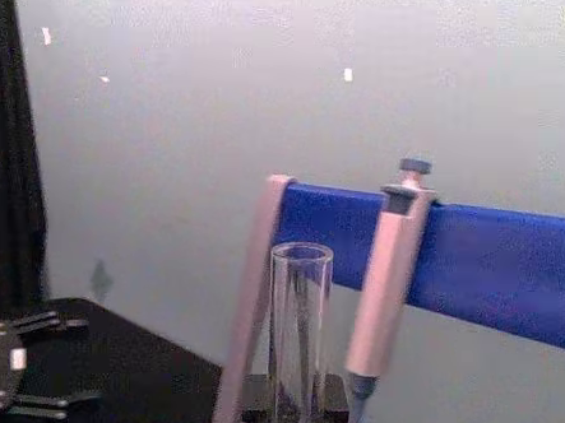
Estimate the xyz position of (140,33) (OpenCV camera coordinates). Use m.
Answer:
(-0.190, -0.238, 0.676)

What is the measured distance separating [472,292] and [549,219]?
57mm

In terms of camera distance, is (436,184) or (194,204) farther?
(194,204)

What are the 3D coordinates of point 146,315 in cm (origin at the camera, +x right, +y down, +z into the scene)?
(-20.8, 15.9, 75.6)

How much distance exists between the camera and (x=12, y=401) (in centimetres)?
33.4

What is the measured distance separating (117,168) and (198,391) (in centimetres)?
36.1

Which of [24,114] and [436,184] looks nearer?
[436,184]

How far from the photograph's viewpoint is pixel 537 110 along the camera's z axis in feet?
1.217

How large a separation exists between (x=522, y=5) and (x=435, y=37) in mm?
67

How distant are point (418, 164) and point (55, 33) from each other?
741 millimetres

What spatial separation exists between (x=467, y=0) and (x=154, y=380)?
0.517 metres

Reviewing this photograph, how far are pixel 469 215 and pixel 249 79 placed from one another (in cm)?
32.9

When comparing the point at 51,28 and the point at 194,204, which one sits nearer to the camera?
the point at 194,204

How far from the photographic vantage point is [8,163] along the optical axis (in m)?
0.901

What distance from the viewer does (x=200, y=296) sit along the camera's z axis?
2.168 ft

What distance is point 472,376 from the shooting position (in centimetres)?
42.1

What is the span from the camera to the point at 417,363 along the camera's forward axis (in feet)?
1.487

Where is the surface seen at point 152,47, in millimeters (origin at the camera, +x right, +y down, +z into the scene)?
(-171, -215, 663)

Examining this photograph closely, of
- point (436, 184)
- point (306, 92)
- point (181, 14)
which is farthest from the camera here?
point (181, 14)

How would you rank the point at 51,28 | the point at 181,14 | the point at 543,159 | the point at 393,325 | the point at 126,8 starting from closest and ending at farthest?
the point at 393,325, the point at 543,159, the point at 181,14, the point at 126,8, the point at 51,28

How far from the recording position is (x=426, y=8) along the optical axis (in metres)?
0.418

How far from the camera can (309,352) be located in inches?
5.23

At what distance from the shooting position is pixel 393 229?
0.298 meters
